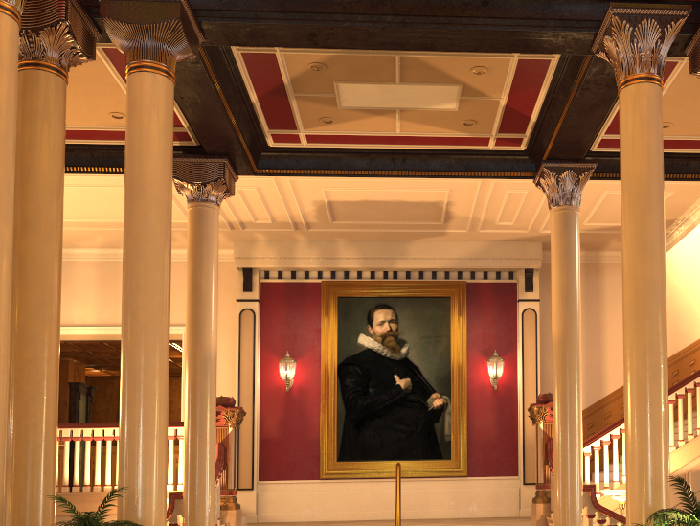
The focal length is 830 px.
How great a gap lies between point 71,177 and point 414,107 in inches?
205

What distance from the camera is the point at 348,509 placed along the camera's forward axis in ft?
45.7

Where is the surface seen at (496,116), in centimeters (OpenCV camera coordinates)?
(161, -161, 966)

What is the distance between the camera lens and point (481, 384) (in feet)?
47.2

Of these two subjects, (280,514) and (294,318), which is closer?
(280,514)

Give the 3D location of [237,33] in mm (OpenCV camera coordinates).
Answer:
(-927, -1856, 7669)

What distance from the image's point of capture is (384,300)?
14849 mm

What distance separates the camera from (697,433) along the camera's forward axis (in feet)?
34.5

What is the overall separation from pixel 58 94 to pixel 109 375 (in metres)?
13.7

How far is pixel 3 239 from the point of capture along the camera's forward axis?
6.07 m

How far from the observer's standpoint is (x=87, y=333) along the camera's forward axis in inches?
599

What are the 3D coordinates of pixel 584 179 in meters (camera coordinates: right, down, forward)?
(2.76, -1.00, 10.02)

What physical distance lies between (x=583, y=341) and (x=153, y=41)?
990cm

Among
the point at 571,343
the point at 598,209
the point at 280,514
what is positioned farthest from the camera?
the point at 280,514

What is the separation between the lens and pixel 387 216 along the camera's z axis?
13.5 m

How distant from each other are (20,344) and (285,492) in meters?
8.23

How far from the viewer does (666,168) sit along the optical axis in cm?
1049

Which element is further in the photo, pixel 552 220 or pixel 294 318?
pixel 294 318

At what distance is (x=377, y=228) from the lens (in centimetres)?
1408

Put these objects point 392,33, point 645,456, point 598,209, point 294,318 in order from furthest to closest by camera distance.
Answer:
point 294,318 > point 598,209 > point 392,33 > point 645,456

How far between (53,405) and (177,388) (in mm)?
13947

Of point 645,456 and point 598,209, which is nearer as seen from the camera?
point 645,456

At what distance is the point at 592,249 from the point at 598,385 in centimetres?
247
